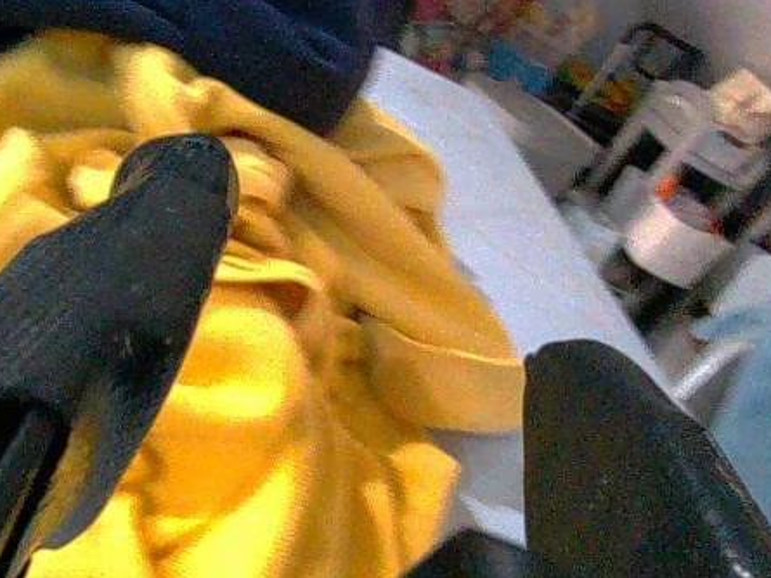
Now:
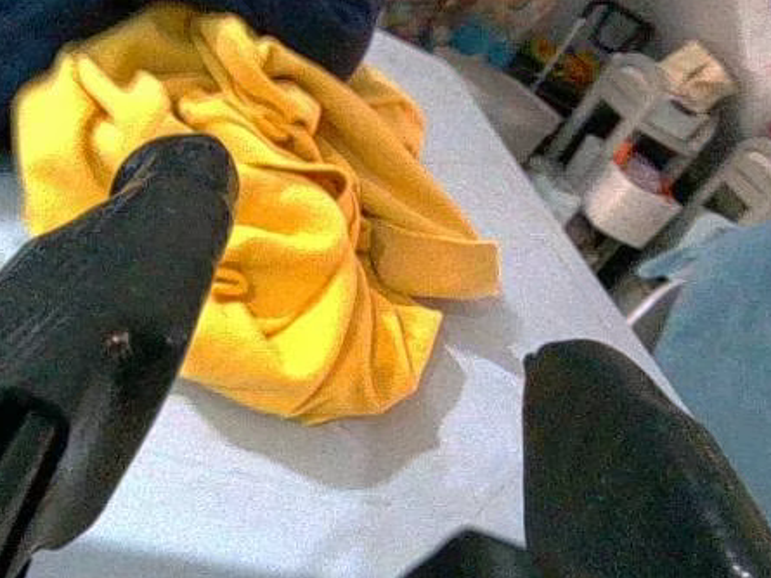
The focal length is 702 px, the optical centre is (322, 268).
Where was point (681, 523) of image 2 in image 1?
on the gripper
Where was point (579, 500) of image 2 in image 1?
on the gripper
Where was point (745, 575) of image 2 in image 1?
on the gripper
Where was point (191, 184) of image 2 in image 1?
on the gripper
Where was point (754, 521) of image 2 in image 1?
on the gripper
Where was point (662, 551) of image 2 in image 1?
on the gripper
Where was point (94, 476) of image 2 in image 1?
on the gripper
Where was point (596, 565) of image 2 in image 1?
on the gripper
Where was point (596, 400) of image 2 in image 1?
on the gripper
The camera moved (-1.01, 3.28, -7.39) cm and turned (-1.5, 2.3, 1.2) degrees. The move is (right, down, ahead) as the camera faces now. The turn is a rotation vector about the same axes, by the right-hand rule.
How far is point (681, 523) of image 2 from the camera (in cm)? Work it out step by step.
Same point in image 1: it moves with the camera, so can't triangulate
Depth by eye: about 6.5 cm
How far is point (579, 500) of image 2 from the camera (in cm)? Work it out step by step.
Same point in image 1: it moves with the camera, so can't triangulate
Depth by eye: about 7.9 cm
